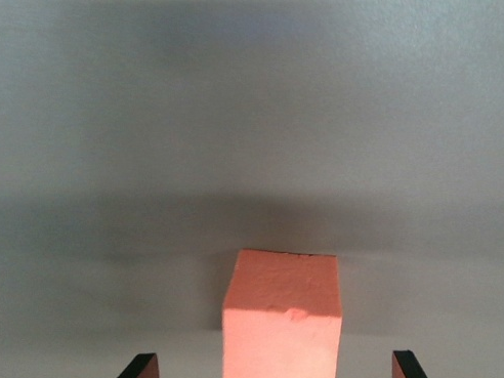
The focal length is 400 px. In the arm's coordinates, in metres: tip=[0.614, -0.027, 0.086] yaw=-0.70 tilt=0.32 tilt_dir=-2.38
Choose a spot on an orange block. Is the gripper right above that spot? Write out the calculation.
Orange block: at (283, 300)
Where the gripper would land: (288, 252)
Error right in the picture ≈ 0.000 m
Error up in the picture ≈ -0.006 m
Picture right, in the arm's axes = (cos(yaw), sin(yaw)) = (cos(-0.70), sin(-0.70)) = (0.765, -0.644)
Picture up, in the arm's axes = (-sin(yaw), cos(yaw)) = (0.644, 0.765)
Move = error right × picture right + error up × picture up = 0.000 × (0.765, -0.644) + (-0.006) × (0.644, 0.765) = (-0.004, -0.005) m
Target = tip + move = (0.614, -0.027) + (-0.004, -0.005) = (0.610, -0.032) m
Distance to move = √((-0.004)² + (-0.005)²) = 0.006 m
Lined up (within 0.02 m)? 0.006 < 0.02, so yes
